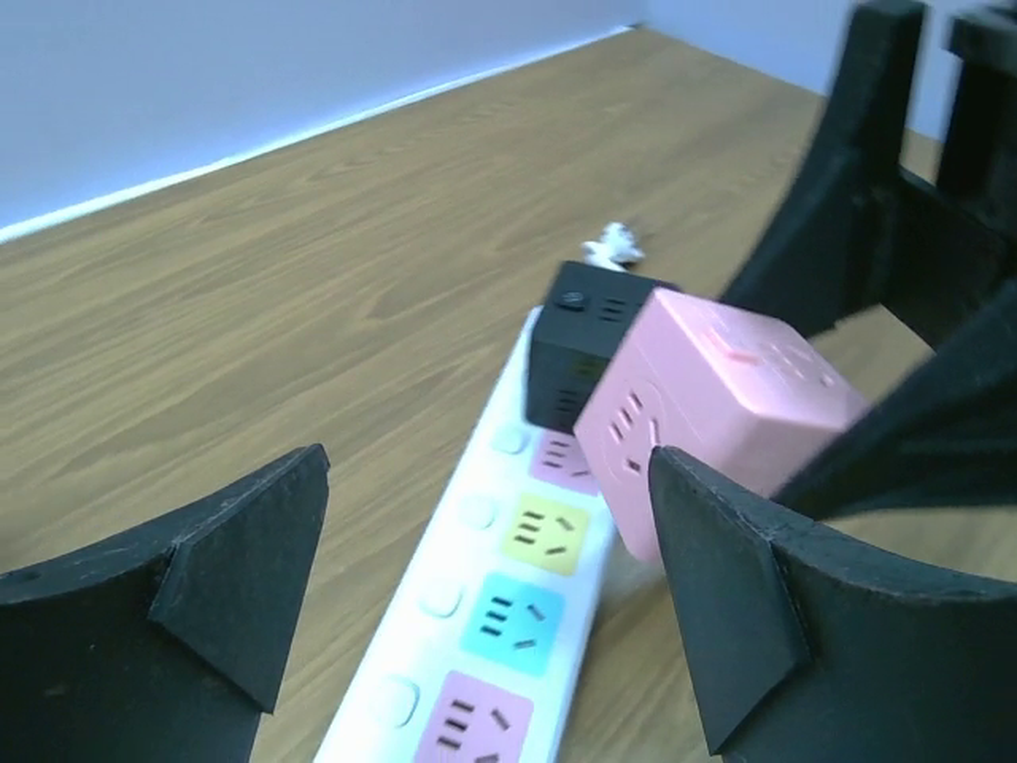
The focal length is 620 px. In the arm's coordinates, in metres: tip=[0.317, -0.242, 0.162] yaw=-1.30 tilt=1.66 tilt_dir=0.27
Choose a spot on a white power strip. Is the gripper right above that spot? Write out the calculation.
White power strip: at (467, 674)
Where the gripper would land: (496, 653)
Gap right in the picture ~ -0.010 m
Gap up in the picture ~ -0.007 m
Picture right, in the arm's axes = (cos(yaw), sin(yaw)) = (cos(-1.30), sin(-1.30)) = (0.267, -0.964)
Picture up, in the arm's axes = (-sin(yaw), cos(yaw)) = (0.964, 0.267)
Move = gap right * picture right + gap up * picture up = -0.010 * (0.267, -0.964) + (-0.007) * (0.964, 0.267) = (-0.009, 0.008) m
Goal = tip + move = (0.317, -0.242) + (-0.009, 0.008) = (0.308, -0.234) m
Distance to move = sqrt((-0.009)**2 + 0.008**2) = 0.012 m
Lined up (within 0.02 m)? 0.012 < 0.02, so yes
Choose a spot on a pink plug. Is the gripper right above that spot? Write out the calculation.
Pink plug: at (711, 380)
Where the gripper would land: (496, 653)
Gap right in the picture ~ 0.056 m
Gap up in the picture ~ 0.020 m
Picture right, in the arm's axes = (cos(yaw), sin(yaw)) = (cos(-1.30), sin(-1.30)) = (0.267, -0.964)
Picture up, in the arm's axes = (-sin(yaw), cos(yaw)) = (0.964, 0.267)
Move = gap right * picture right + gap up * picture up = 0.056 * (0.267, -0.964) + 0.020 * (0.964, 0.267) = (0.034, -0.049) m
Goal = tip + move = (0.317, -0.242) + (0.034, -0.049) = (0.351, -0.291) m
Distance to move = sqrt(0.034**2 + (-0.049)**2) = 0.060 m
Lined up (within 0.02 m)? 0.060 >= 0.02, so no
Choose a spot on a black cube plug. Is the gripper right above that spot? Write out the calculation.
Black cube plug: at (591, 302)
Where the gripper would land: (496, 653)
Gap right in the picture ~ 0.042 m
Gap up in the picture ~ 0.132 m
Picture right, in the arm's axes = (cos(yaw), sin(yaw)) = (cos(-1.30), sin(-1.30)) = (0.267, -0.964)
Picture up, in the arm's axes = (-sin(yaw), cos(yaw)) = (0.964, 0.267)
Move = gap right * picture right + gap up * picture up = 0.042 * (0.267, -0.964) + 0.132 * (0.964, 0.267) = (0.138, -0.005) m
Goal = tip + move = (0.317, -0.242) + (0.138, -0.005) = (0.455, -0.247) m
Distance to move = sqrt(0.138**2 + (-0.005)**2) = 0.138 m
Lined up (within 0.02 m)? 0.138 >= 0.02, so no
